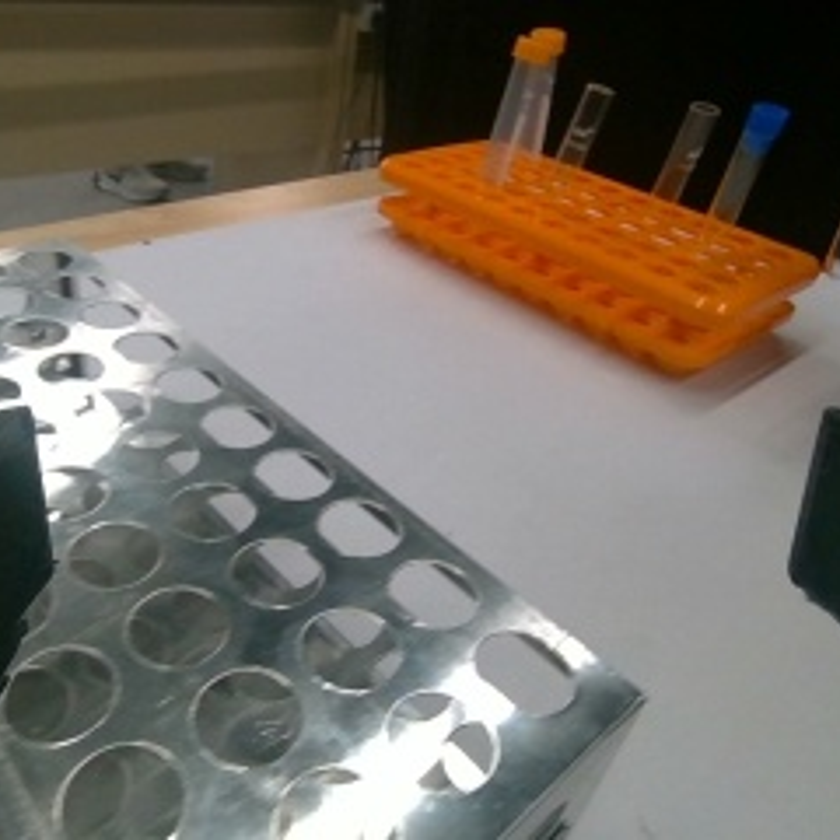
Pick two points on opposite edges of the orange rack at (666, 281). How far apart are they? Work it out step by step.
Real size ≈ 23.5 cm
Edge pixels: (395, 184), (775, 327)
Size in pixels = √((775 − 395)² + (327 − 184)²) = 406 px
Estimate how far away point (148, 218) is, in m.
0.55
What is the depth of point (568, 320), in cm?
42.9
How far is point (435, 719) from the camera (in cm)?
13.1
